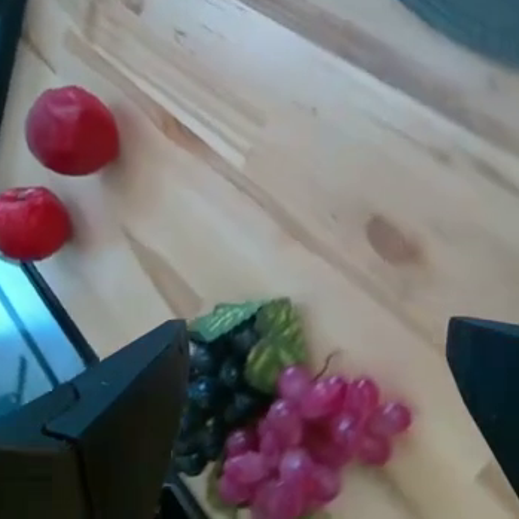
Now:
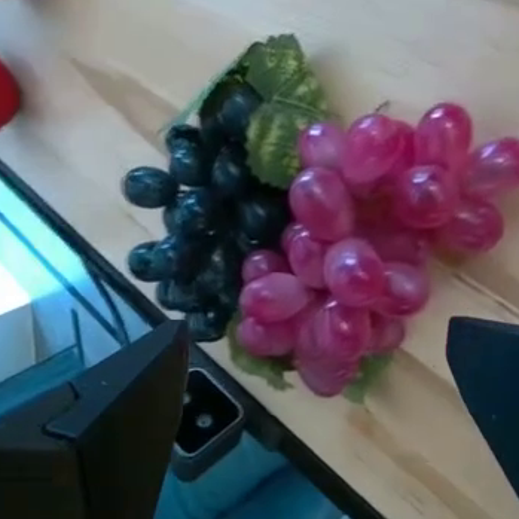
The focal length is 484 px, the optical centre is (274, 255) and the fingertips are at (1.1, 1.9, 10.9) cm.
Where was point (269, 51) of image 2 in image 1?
[271, 308]
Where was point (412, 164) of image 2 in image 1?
[342, 410]
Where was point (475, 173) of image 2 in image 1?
[378, 419]
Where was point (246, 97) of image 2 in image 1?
[250, 334]
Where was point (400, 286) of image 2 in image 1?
[324, 483]
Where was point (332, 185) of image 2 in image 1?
[293, 413]
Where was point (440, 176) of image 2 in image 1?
[356, 424]
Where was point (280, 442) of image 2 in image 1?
out of view
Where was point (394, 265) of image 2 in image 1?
[323, 467]
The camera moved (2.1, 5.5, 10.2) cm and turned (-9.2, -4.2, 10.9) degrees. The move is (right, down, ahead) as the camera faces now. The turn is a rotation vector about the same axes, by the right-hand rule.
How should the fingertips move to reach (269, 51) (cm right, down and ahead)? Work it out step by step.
Same point in image 1: (271, 308)
Lens distortion: small
Without the rotation = (271, 308) rotated by (9.2, 4.2, -10.9) degrees = (309, 227)
Shift in y = 227 - 51 = 176 px
Pixels from centre = 227 - 255 = -28 px
Depth = (focal length · move down - pixels from centre · move ahead) / shift = (484 · 5.5 - (-28) · 10.2) / 176 = (2662 - (-285.6)) / 176 = 2947.6 / 176 = 16.7 cm
Right of the camera = (x - centre x) · depth / focal length = (269 - 274) · 16.7 / 484 = -0.2 cm
Down from the camera = (y - centre y) · depth / focal length = (51 - 255) · 16.7 / 484 = -7.0 cm
Offset = (right, down, depth) - fingertips = (-0.2, -7.0, 16.7) - (1.1, 1.9, 10.9) = (-1.3, -8.9, 5.8) cm
Between the fingers? no
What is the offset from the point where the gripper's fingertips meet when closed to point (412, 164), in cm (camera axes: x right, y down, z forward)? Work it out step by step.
Same point in image 1: (342, 410)
Lens distortion: small
Without the rotation = (342, 410) rotated by (9.2, 4.2, -10.9) degrees = (396, 311)
Shift in y = 311 - 164 = 147 px
Pixels from centre = 311 - 255 = 56 px
Depth = (focal length · move down - pixels from centre · move ahead) / shift = (484 · 5.5 - 56 · 10.2) / 147 = (2662 - 571.2) / 147 = 2090.8 / 147 = 14.2 cm
Right of the camera = (x - centre x) · depth / focal length = (412 - 274) · 14.2 / 484 = 4.0 cm
Down from the camera = (y - centre y) · depth / focal length = (164 - 255) · 14.2 / 484 = -2.7 cm
Offset = (right, down, depth) - fingertips = (4.0, -2.7, 14.2) - (1.1, 1.9, 10.9) = (2.9, -4.6, 3.3) cm
Between the fingers? no
